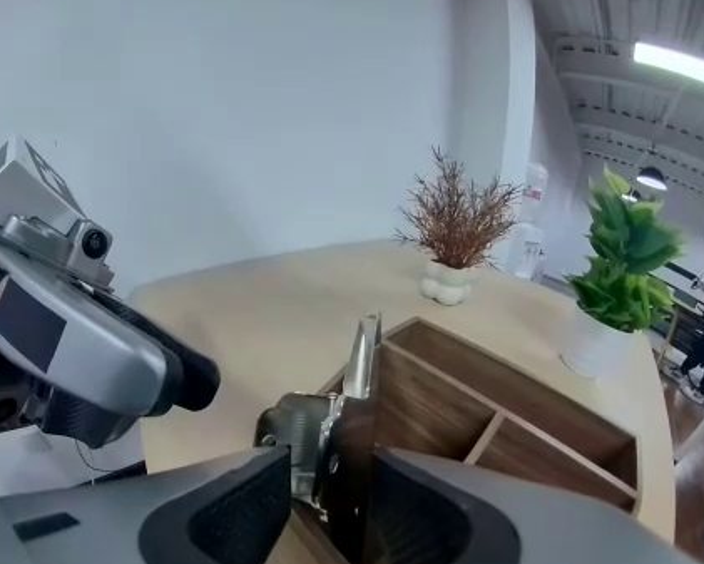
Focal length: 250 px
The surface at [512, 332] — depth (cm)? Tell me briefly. Its depth is about 42.9cm.
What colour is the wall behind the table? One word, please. White
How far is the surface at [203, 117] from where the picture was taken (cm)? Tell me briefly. 54.8cm, roughly.
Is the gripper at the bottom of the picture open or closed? Partly open, around an object
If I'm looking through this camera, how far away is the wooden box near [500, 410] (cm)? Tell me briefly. The wooden box near [500, 410] sits about 11.9cm away.
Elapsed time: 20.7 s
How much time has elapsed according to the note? The elapsed time is 20.7 seconds.
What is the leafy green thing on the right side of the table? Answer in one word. Plant
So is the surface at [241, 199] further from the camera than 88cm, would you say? nope
